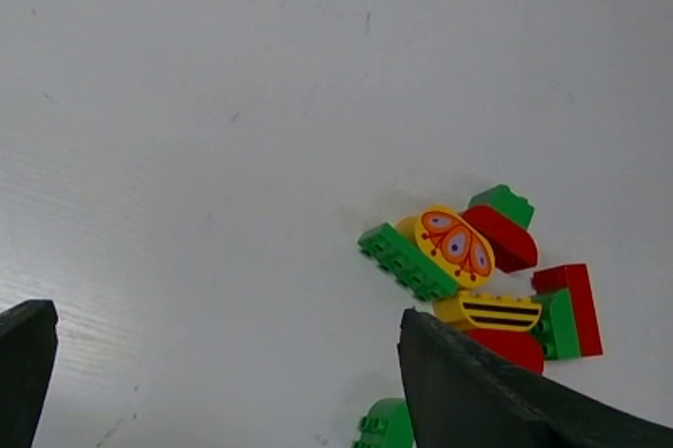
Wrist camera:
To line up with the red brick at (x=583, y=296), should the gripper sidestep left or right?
right
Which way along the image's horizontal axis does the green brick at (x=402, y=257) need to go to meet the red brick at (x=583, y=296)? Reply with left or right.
right
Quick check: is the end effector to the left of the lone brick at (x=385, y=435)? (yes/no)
Yes.
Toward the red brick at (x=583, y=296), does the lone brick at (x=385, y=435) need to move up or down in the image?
up
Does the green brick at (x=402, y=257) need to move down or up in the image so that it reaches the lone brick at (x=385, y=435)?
down
